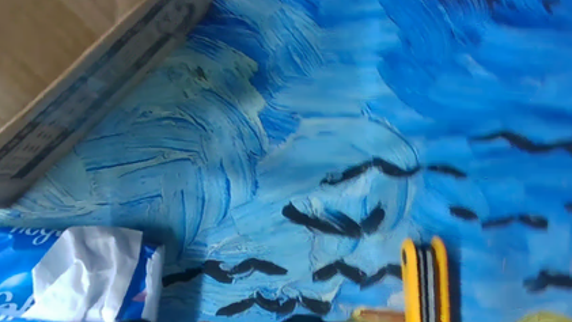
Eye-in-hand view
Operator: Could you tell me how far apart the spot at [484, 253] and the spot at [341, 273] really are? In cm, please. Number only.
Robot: 9.9
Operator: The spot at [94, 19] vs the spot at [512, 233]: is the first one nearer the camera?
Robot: Yep.
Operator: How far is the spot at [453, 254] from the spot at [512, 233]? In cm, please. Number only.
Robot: 4.4
